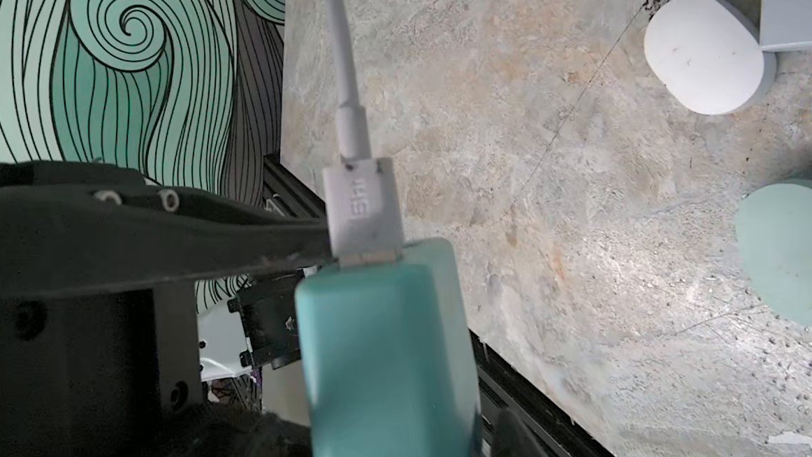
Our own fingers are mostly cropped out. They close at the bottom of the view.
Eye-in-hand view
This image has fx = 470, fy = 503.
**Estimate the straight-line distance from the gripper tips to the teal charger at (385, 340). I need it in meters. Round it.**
0.03 meters

